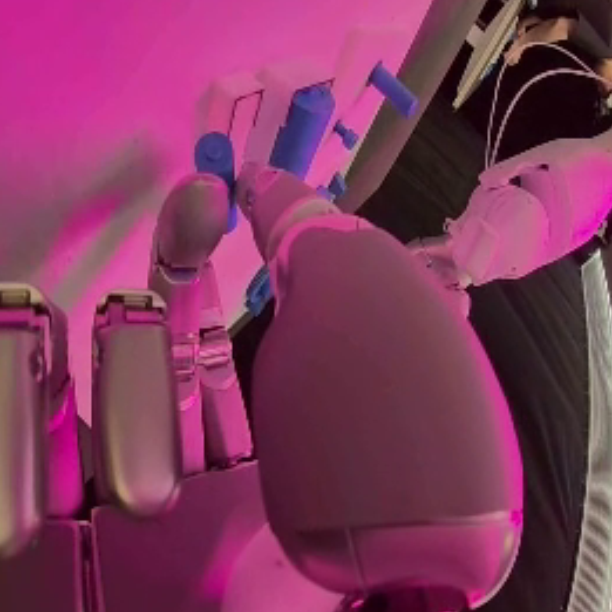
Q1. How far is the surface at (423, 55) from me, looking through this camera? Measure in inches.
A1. roughly 14.4 in

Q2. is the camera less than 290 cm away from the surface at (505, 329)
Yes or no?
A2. yes

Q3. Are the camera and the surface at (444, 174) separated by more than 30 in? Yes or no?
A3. yes

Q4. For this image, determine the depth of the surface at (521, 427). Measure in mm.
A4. roughly 1244 mm

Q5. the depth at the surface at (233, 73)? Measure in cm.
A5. roughly 12.0 cm

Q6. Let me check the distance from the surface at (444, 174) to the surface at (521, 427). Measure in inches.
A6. roughly 43.3 in

